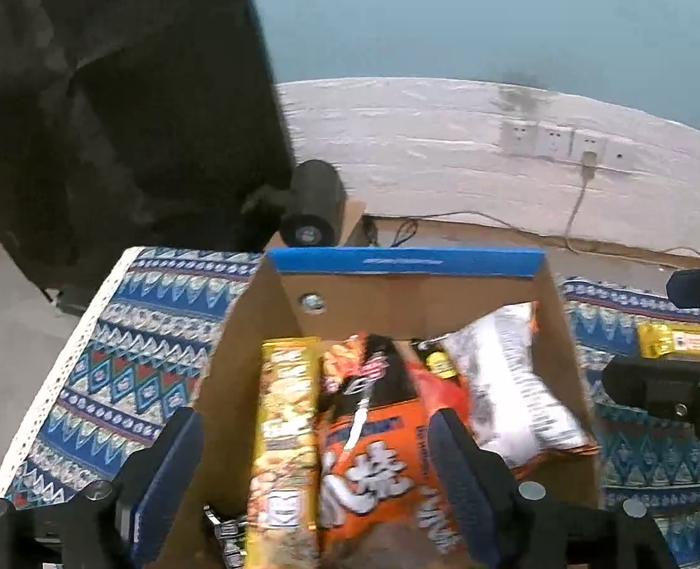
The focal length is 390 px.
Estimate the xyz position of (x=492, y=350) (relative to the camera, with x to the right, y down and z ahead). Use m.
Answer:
(0.086, 0.038, 0.220)

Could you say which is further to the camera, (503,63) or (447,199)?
(447,199)

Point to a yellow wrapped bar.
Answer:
[699,344]

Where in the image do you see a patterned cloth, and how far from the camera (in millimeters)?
[140, 364], 372 millimeters

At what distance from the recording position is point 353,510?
0.167 meters

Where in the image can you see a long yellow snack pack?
[285, 484]

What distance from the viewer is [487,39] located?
2.047 feet

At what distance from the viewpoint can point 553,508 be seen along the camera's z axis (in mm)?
64

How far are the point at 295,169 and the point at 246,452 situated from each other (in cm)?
77.0

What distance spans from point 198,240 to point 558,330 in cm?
58.5

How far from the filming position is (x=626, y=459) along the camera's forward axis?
0.772ft

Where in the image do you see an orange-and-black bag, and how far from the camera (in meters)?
[378,484], 0.178 meters

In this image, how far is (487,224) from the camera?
3.137 ft

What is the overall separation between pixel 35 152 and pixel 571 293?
0.692m

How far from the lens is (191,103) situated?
1.773ft

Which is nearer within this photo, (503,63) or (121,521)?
(121,521)

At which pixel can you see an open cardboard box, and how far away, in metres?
(403,263), 0.295 metres

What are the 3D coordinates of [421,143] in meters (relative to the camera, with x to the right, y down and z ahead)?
(0.167, -0.324, 0.839)

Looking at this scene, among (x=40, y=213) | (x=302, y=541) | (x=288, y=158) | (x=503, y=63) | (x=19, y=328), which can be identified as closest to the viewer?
(x=302, y=541)

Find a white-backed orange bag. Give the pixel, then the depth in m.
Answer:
(511,390), 0.188 m

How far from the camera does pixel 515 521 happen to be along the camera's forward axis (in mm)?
65

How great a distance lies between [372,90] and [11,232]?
0.769 m

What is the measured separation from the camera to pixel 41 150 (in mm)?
390
